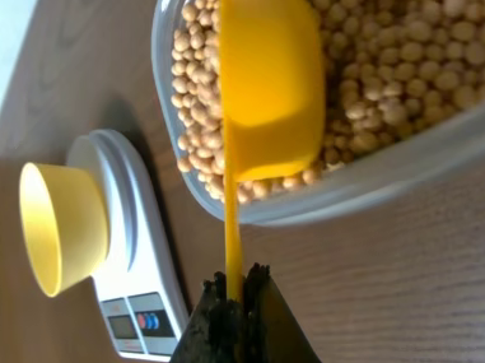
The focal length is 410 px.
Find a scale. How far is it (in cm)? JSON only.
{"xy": [139, 297], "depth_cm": 36.3}
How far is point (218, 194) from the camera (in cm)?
17.2
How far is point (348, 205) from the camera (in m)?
0.130
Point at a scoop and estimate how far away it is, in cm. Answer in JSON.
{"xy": [273, 75], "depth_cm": 12.8}
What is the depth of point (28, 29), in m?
0.622
